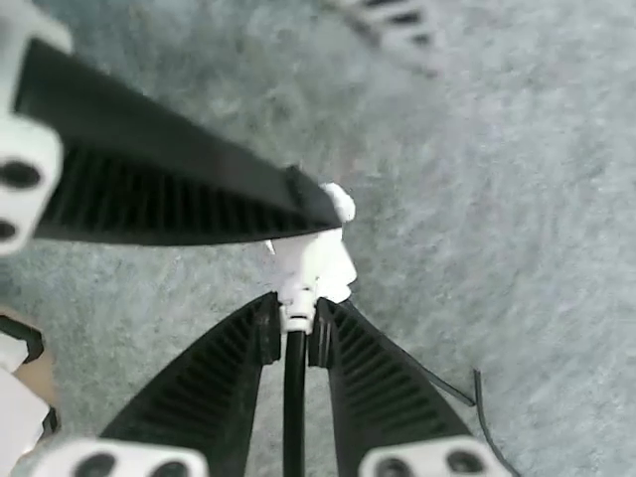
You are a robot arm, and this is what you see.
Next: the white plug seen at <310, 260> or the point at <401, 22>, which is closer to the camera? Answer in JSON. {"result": "white plug seen at <310, 260>"}
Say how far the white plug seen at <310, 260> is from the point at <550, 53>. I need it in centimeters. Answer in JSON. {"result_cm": 16.3}
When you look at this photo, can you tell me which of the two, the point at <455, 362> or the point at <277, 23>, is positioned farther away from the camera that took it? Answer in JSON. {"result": "point at <455, 362>"}
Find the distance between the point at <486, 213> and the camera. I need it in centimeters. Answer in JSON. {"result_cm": 23.5}
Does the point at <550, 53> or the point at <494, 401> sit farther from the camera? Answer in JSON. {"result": "point at <494, 401>"}
